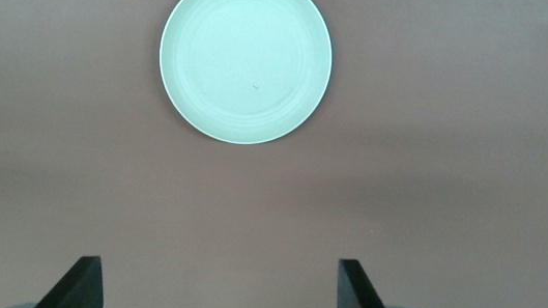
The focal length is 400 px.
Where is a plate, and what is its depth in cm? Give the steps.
Position in the image: (246, 57)
Edges: (160, 57), (330, 57)
Size in the image = 330 - 160 = 170 px
Physical size ~ 22.6 cm
Depth = focal length * physical size / size in the image = 400 * 22.6 / 170 = 53.2 cm
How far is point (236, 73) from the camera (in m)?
0.547
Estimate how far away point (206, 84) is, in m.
0.548
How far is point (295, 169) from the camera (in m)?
0.578
